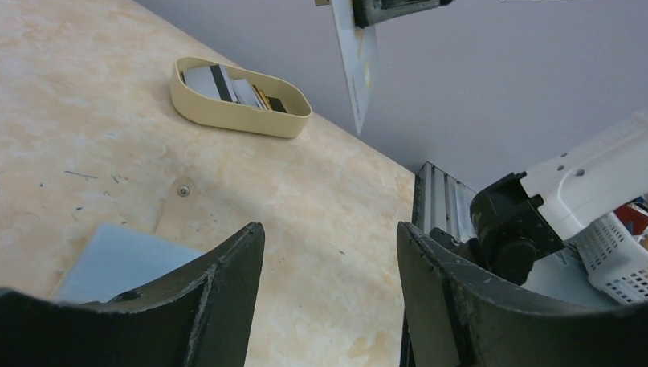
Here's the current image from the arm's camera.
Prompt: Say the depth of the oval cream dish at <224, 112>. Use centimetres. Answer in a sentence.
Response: The camera sees the oval cream dish at <224, 112> at a depth of 42.6 centimetres.

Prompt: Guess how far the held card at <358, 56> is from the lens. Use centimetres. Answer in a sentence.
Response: The z-distance from the camera to the held card at <358, 56> is 12.7 centimetres.

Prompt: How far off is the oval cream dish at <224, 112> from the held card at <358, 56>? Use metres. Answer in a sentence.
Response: The actual distance between the held card at <358, 56> and the oval cream dish at <224, 112> is close to 0.331 metres.

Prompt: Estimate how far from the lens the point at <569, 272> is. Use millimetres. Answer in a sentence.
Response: The point at <569, 272> appears at a camera distance of 627 millimetres.

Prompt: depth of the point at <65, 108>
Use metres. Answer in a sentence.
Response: The distance from the camera to the point at <65, 108> is 0.349 metres.

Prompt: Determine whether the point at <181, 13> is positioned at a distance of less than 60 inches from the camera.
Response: yes

